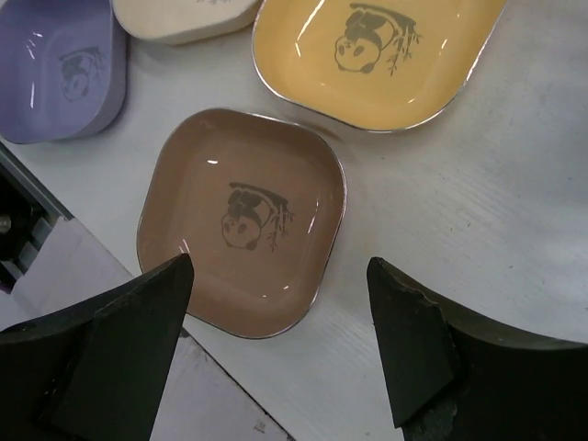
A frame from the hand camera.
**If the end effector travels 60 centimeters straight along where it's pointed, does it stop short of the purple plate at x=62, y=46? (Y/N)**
N

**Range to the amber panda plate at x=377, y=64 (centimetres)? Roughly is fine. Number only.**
25

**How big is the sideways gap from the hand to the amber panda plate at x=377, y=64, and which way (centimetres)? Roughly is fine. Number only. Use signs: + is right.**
6

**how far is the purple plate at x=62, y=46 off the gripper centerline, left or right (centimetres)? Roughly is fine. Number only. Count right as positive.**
-22

